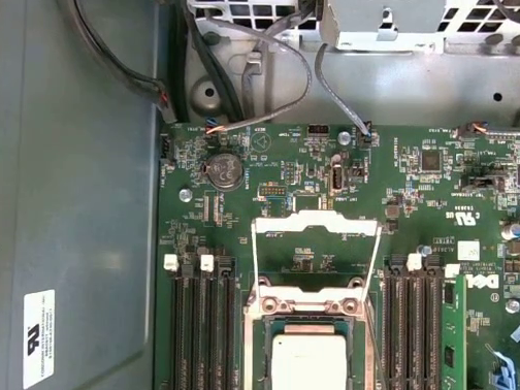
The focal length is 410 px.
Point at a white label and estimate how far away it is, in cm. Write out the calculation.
Position in the image: (37, 304)
Edge pixels: (38, 292), (38, 382)
Apparent size = 382 - 292 = 90 px
True size ~ 3.0 cm
Depth = focal length * true size / apparent size = 410 * 3.0 / 90 = 13.7 cm
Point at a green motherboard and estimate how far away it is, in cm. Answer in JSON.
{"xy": [461, 213], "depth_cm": 24.3}
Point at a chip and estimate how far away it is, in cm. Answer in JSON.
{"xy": [429, 156], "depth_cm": 24.4}
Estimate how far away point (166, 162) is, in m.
0.242
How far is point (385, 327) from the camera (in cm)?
23.8
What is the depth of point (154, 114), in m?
0.239
